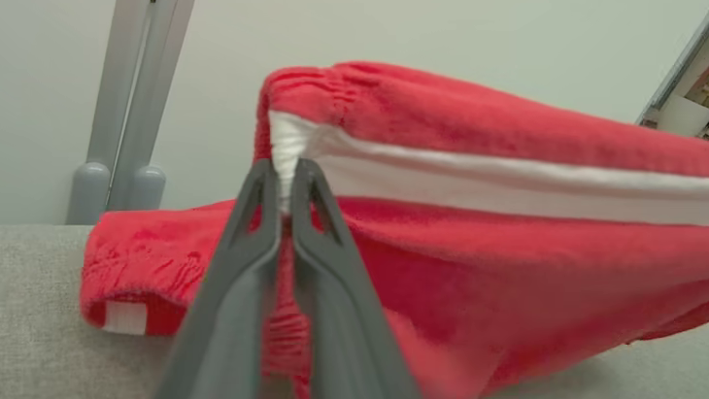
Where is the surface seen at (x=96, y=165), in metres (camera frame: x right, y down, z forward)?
(-0.296, -0.037, 0.509)

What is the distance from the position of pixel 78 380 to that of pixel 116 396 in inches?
0.61

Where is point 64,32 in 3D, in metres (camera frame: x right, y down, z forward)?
(-0.283, -0.163, 0.414)

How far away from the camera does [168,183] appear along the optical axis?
1.903 ft

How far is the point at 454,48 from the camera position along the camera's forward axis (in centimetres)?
69.0

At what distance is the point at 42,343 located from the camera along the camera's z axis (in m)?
0.173

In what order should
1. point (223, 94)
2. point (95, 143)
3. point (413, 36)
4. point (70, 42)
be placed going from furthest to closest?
point (413, 36) → point (223, 94) → point (95, 143) → point (70, 42)

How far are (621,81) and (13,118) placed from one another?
99.1 centimetres

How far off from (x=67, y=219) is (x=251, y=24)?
0.320 meters

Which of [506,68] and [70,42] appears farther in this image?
[506,68]

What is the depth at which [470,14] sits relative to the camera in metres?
0.669

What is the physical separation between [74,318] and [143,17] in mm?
364

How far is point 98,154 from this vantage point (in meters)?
0.506

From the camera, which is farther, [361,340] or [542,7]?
[542,7]

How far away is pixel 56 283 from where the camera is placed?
200 mm

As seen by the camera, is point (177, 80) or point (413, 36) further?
point (413, 36)

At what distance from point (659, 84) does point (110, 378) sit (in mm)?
1112

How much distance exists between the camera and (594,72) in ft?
2.918

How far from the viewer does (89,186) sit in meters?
0.513

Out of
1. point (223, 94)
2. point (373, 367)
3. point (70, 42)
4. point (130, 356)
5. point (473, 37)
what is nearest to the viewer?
point (373, 367)

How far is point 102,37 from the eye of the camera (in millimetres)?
437

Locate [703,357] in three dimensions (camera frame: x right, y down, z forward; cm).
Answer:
(26.1, 11.8, 41.2)

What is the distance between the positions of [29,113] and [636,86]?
40.65 inches
